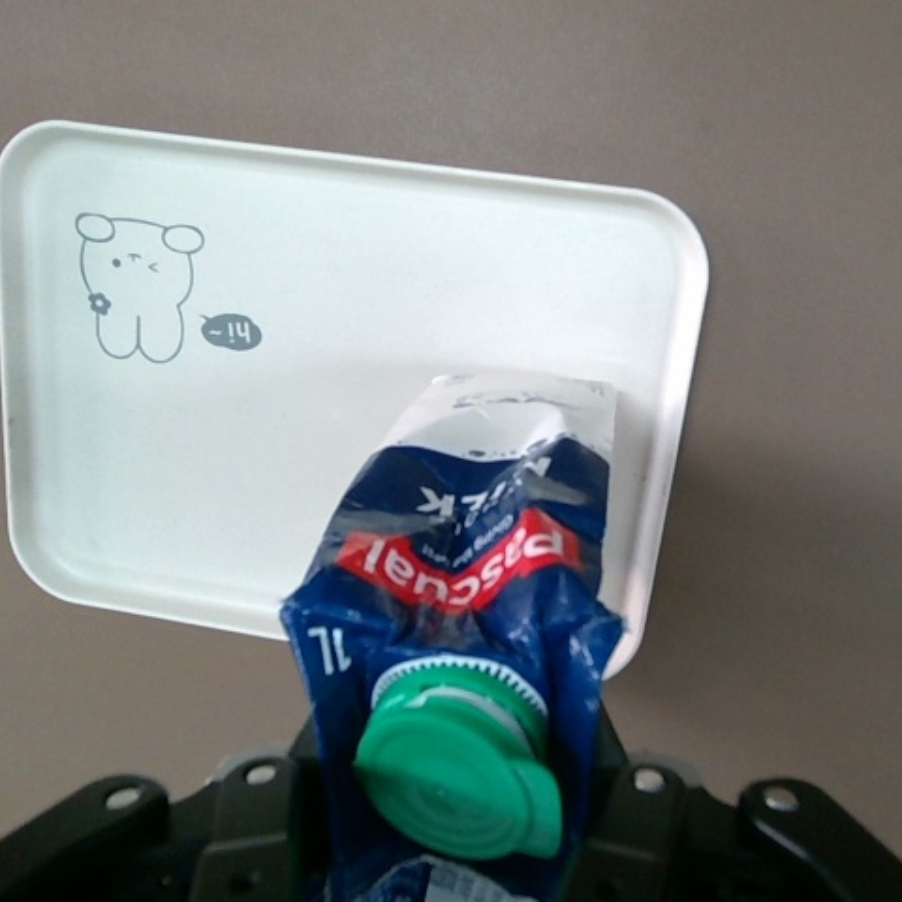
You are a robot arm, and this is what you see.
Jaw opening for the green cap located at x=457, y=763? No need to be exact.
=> 3 centimeters
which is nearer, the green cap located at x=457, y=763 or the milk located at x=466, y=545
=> the green cap
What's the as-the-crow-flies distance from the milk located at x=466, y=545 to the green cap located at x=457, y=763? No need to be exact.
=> 4 centimeters
